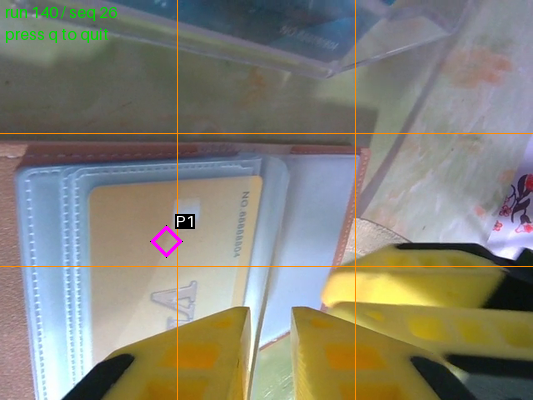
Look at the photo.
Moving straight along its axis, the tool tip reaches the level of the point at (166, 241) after 0.8 centimetres.
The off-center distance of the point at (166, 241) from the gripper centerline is 3.0 centimetres to the left.
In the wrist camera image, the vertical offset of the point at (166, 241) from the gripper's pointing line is 1.5 centimetres up.
